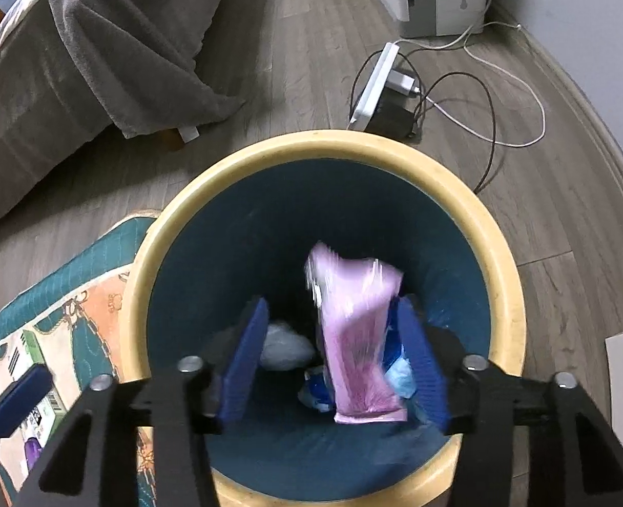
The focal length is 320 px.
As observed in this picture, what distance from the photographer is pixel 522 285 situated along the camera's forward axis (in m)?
0.38

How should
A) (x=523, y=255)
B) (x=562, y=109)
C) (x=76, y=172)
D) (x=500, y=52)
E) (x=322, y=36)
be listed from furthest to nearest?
(x=76, y=172)
(x=322, y=36)
(x=500, y=52)
(x=562, y=109)
(x=523, y=255)

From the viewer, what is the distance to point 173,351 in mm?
219

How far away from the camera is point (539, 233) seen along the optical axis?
0.39m

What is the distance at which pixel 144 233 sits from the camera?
0.27 meters

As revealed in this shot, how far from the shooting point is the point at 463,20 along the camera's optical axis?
55.1 cm

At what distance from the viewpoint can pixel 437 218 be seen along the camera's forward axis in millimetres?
196

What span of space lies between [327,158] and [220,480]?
22.5 centimetres

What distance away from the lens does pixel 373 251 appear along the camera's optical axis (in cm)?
30.7

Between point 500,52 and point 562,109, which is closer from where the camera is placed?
point 562,109

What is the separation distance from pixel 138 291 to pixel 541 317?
1.554 ft

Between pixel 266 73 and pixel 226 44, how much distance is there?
287mm

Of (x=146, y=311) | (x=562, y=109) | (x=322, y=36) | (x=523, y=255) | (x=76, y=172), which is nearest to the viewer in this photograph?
(x=146, y=311)

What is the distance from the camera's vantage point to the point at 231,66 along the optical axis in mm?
734

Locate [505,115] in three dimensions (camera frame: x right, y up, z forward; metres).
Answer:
(0.371, 0.260, 0.479)

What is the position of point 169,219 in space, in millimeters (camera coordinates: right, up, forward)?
(-106, 24, 219)

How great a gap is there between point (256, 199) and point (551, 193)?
1.541 feet

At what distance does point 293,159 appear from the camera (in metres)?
0.22

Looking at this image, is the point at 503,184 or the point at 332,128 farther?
the point at 332,128

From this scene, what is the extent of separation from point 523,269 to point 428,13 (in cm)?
61.4

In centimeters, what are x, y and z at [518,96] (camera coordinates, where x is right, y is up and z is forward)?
(42.1, 31.4, 48.3)

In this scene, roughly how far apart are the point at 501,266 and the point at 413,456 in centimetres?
12.1

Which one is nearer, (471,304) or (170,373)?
(170,373)
